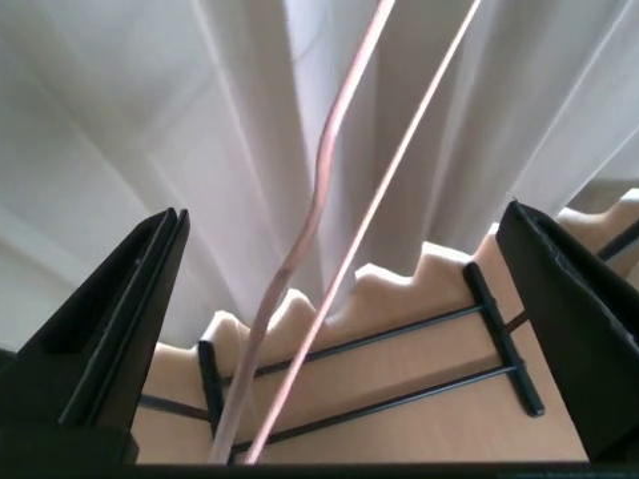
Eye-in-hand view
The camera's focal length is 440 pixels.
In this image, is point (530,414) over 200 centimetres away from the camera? no
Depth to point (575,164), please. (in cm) Roughly 95.9 centimetres from the viewpoint.
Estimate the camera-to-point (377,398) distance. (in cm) Depth: 110.2 centimetres.
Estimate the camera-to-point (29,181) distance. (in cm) Point (29,181) sits about 56.3 centimetres away.
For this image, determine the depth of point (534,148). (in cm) I'd say 78.1 centimetres.
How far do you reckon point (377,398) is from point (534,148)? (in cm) It's about 68.8 centimetres.
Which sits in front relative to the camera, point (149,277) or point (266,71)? Pretty sure it's point (149,277).
